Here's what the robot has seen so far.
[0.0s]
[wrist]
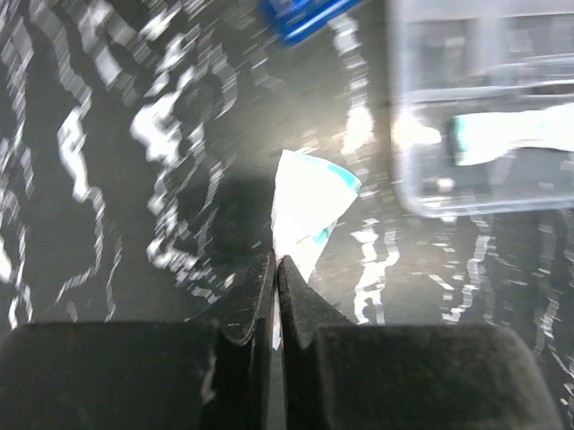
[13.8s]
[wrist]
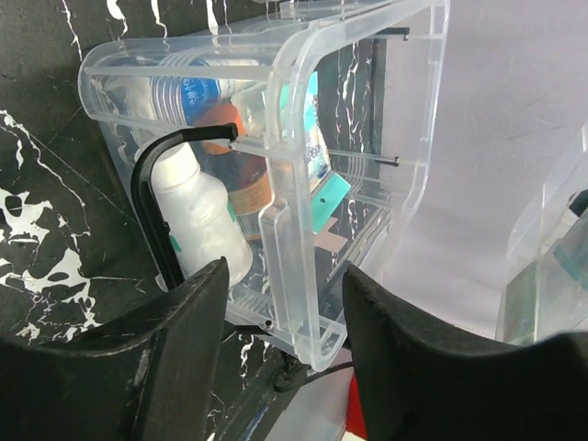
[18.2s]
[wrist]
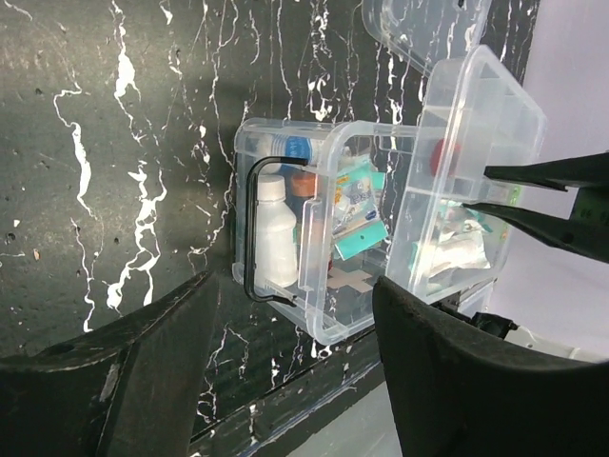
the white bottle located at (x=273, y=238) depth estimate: 324 mm
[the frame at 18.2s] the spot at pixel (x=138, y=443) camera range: 78 mm
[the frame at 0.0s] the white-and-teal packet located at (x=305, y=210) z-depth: 129 mm
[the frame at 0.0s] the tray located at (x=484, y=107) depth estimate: 224 mm
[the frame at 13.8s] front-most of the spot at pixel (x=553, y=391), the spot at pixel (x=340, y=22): The spot at pixel (x=553, y=391)
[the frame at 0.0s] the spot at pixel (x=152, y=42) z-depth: 210 mm
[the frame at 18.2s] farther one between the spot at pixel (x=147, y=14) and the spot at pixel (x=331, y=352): The spot at pixel (x=331, y=352)
